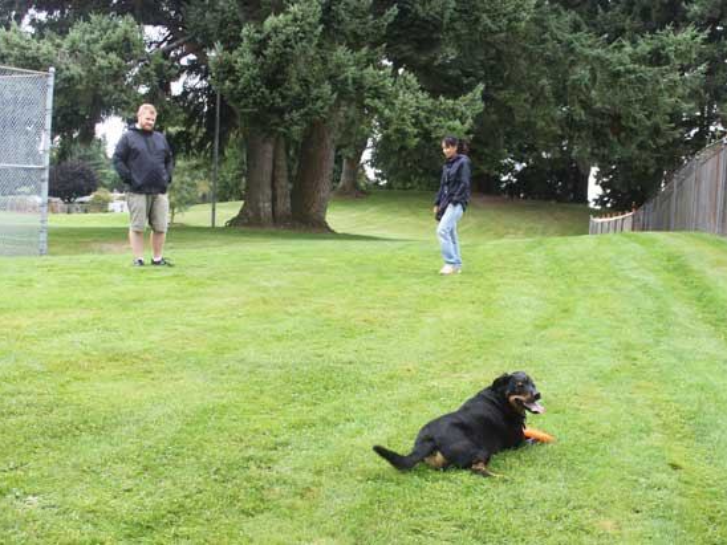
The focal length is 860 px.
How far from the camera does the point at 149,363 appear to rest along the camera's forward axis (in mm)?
5939

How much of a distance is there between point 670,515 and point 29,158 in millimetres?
10823

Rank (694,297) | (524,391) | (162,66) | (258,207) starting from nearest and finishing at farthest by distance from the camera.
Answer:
(524,391) → (694,297) → (162,66) → (258,207)

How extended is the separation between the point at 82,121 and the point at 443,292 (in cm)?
1525

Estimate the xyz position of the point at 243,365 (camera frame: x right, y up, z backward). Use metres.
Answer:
(-0.84, -0.65, -6.02)

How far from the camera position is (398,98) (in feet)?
60.7

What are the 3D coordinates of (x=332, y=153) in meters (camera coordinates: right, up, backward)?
(-0.84, 3.23, -23.36)

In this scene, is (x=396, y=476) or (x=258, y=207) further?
(x=258, y=207)

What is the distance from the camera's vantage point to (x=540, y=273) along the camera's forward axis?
10882 mm

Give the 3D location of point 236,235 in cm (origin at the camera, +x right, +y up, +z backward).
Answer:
(-290, 85, -1978)

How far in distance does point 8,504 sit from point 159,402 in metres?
1.43

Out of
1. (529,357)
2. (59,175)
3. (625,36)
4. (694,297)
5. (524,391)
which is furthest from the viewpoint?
(59,175)

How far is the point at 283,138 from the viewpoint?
22164mm

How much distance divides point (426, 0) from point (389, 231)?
16.7 metres

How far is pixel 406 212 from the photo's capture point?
139 feet

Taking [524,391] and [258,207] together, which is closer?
[524,391]

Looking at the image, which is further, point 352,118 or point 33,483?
point 352,118

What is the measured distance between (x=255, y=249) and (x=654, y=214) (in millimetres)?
16851

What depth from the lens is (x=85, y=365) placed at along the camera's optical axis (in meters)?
5.80

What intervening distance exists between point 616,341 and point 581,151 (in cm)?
2532

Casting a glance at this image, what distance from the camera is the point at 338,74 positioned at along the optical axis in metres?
18.3

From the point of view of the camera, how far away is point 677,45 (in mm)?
25558

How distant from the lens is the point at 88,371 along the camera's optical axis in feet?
18.6
